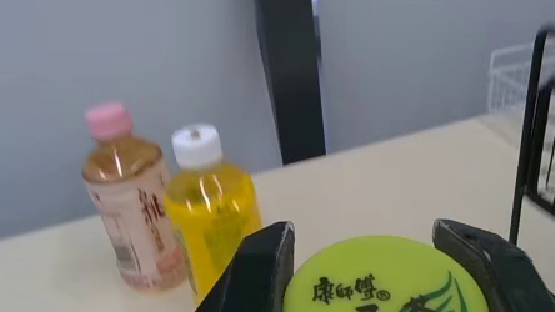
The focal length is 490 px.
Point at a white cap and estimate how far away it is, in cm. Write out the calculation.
Pixel: (198, 147)
Endpoints: (173, 149), (220, 144)
Size in the image = √((220 - 173)² + (149 - 144)²) = 47 px
True size ≈ 2.9 cm
Depth = focal length × true size / size in the image = 490 × 2.9 / 47 = 30.2 cm
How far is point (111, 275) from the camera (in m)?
0.433
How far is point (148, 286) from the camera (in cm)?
40.2
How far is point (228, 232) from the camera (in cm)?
31.4
